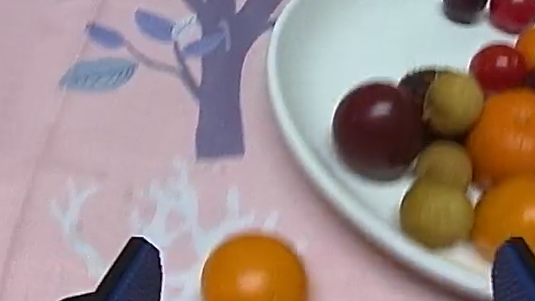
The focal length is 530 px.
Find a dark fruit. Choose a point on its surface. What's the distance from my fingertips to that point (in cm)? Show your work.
Where the fingertips would meet: at (324, 248), depth ≈ 13.1 cm
Dark fruit: at (377, 128), depth ≈ 20.6 cm
Ahead = object depth - fingertip depth = 20.6 - 13.1 = 7.5 cm
Right of the fingertips ≈ 2.1 cm
Down from the fingertips ≈ -2.8 cm
Straight-line distance = sqrt(ahead^2 + right^2 + down^2) = sqrt(7.5^2 + 2.1^2 + (-2.8)^2) = 8.3 cm
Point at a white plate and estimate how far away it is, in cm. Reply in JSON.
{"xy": [368, 19], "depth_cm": 30.2}
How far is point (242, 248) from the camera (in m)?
0.17
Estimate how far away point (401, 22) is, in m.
0.31
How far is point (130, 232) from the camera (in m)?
0.20
